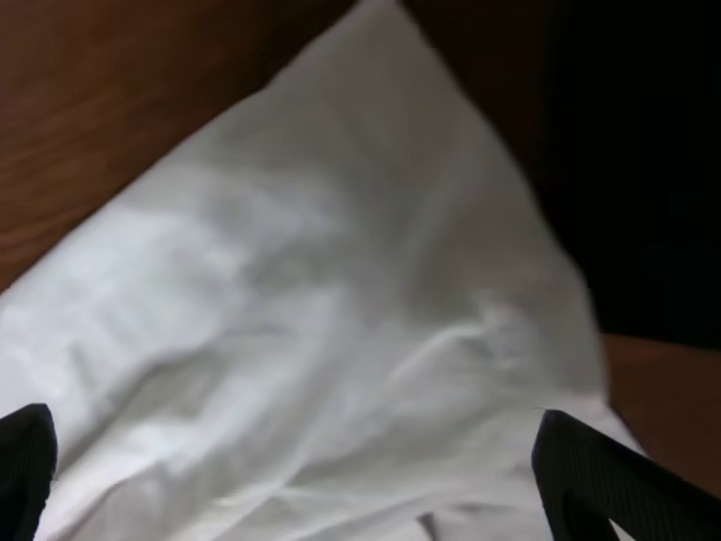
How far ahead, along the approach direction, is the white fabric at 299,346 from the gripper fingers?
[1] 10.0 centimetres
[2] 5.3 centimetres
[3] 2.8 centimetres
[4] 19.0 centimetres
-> [2] 5.3 centimetres
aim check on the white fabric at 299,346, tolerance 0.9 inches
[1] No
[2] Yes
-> [2] Yes
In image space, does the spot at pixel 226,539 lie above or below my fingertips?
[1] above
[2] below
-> [2] below
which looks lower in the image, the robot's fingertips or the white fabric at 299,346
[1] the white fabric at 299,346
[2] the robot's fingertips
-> [2] the robot's fingertips
